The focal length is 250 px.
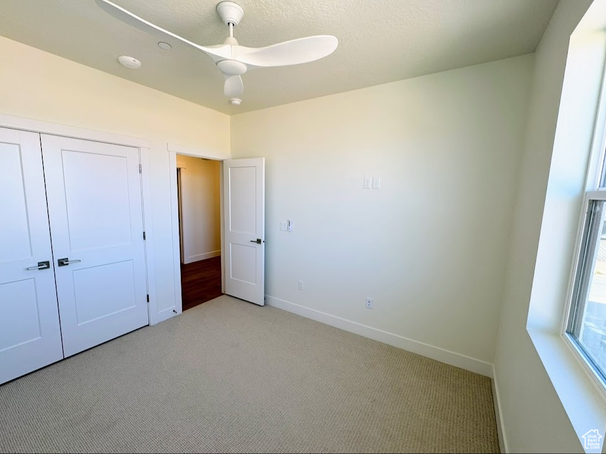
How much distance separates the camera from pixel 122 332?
104 inches

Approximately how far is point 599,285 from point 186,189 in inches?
223

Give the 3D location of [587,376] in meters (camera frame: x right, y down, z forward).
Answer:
(1.17, 0.62, 1.02)

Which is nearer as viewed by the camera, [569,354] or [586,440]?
[586,440]

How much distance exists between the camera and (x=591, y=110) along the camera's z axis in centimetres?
117

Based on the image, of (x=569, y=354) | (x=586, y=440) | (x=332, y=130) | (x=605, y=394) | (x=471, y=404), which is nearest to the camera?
(x=586, y=440)

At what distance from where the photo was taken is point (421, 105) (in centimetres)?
223

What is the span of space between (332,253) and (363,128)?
4.51ft

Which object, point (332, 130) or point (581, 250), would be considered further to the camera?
point (332, 130)

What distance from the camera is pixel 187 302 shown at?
3489 millimetres

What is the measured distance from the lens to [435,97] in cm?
216

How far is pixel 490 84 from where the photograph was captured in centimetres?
195

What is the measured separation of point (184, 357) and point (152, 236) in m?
1.37

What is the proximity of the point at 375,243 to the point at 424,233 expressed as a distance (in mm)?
472

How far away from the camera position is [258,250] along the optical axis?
3330 mm

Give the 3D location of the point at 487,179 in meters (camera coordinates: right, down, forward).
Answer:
(1.50, -0.39, 2.01)

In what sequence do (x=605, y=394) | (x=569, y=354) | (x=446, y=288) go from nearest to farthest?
(x=605, y=394) < (x=569, y=354) < (x=446, y=288)

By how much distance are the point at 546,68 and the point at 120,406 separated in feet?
11.6

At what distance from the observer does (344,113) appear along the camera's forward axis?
8.62ft

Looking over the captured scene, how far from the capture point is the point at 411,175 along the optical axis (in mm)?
2324

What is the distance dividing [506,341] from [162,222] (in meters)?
3.39

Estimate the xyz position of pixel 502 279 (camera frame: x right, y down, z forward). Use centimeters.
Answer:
(163, 43, 203)
